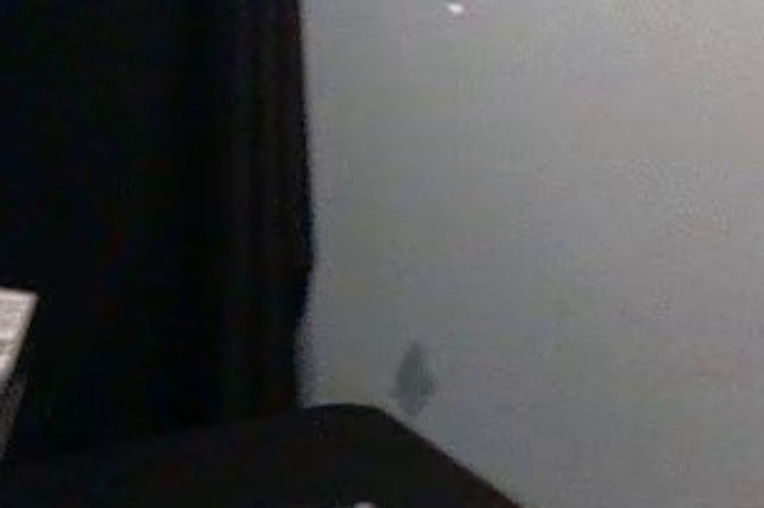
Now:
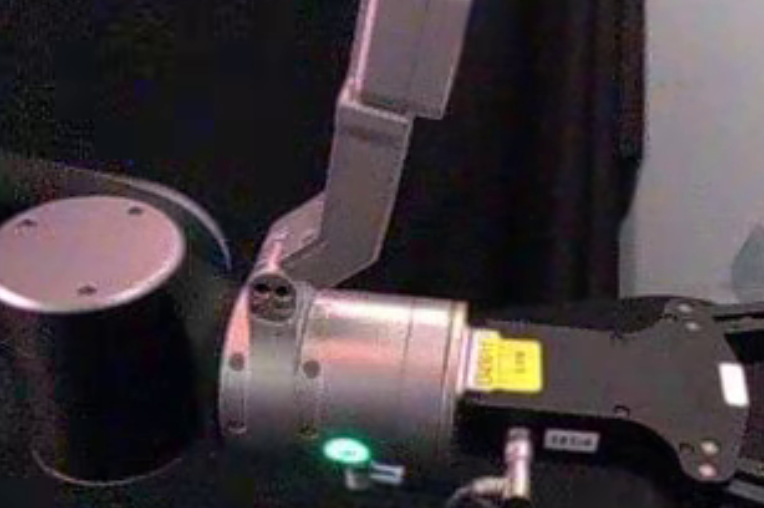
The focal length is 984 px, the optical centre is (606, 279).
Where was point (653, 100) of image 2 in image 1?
[320, 213]
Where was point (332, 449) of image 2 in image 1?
out of view
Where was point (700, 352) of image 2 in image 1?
out of view
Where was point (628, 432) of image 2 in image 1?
out of view
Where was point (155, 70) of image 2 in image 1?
out of view
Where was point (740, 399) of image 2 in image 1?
out of view
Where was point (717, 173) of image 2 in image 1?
[380, 289]
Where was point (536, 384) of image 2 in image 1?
out of view
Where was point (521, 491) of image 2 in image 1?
out of view
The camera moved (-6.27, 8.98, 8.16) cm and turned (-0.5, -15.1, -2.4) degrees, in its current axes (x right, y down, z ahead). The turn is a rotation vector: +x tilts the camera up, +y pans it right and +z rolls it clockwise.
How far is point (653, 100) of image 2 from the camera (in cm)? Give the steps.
Same point in image 1: (320, 213)
Lens distortion: small
With the camera's turn undone = (320, 213) rotated by (0.5, 15.1, 2.4) degrees = (590, 201)
Parallax in y = 201 - 100 = 101 px
Pixels from centre = 201 - 279 = -78 px
Depth = (focal length * move down - pixels from centre * move ahead) / parallax = (984 * 8.98 - (-78) * 8.16) / 101 = (8836.32 - (-636.48)) / 101 = 9472.8 / 101 = 93.8 cm
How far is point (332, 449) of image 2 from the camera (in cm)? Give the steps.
Same point in image 1: out of view, so can't triangulate
Estimated depth ~ 32.1 cm
